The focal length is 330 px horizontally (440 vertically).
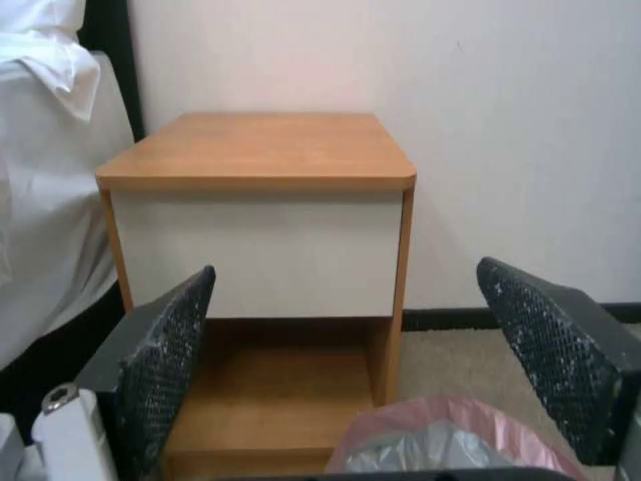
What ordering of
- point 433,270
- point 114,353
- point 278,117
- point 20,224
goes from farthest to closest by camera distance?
point 433,270, point 278,117, point 20,224, point 114,353

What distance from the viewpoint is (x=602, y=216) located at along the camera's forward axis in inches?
32.17

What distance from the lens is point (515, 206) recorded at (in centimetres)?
79.9

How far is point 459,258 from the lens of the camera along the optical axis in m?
0.849

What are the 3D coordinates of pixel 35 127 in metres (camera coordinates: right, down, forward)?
(-0.359, -0.112, 0.406)

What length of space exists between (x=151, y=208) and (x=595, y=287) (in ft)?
3.584

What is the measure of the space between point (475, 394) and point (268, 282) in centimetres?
55.8

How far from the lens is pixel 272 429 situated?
60.4cm

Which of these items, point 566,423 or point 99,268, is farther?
point 99,268

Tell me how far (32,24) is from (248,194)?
0.362 metres

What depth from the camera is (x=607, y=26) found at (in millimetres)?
662

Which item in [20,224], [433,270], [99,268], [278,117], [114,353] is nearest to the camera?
[114,353]

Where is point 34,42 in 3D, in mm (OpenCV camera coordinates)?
(-386, -207, 435)

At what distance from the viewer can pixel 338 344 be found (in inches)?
29.95

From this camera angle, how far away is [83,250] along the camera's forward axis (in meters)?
0.458

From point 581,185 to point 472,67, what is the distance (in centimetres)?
37.1

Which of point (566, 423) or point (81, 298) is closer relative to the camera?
point (566, 423)

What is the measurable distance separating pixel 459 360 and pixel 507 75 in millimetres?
507

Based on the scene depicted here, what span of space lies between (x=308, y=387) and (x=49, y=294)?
45.2cm

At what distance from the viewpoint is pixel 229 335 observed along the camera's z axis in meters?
0.775

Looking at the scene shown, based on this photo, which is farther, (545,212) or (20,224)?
(545,212)

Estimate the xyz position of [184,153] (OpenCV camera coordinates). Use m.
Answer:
(-0.190, -0.098, 0.456)

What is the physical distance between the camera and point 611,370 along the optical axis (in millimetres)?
72
